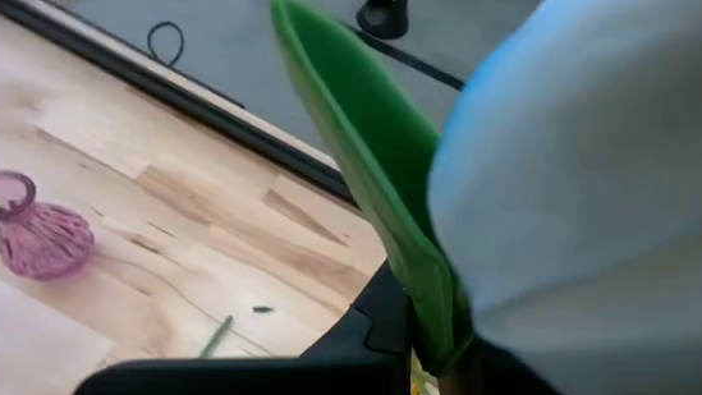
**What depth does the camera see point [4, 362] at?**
About 33.4 centimeters.

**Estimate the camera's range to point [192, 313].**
About 37.6 centimeters.

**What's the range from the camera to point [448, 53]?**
About 202.1 centimeters.

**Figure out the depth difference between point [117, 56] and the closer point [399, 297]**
About 41.1 centimeters.

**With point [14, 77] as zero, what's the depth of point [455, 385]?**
About -39.3 centimeters.

